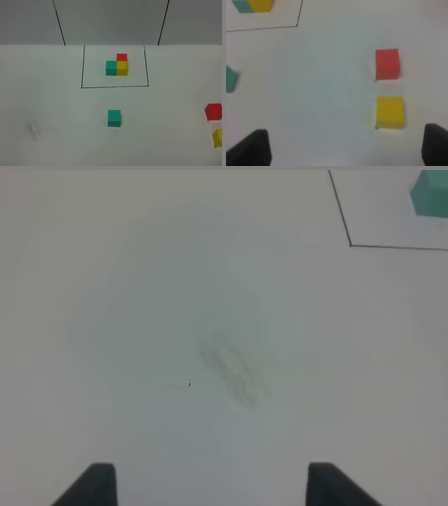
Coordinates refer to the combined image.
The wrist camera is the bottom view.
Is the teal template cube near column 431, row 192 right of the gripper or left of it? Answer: right
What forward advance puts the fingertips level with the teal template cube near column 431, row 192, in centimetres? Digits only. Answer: 34.7
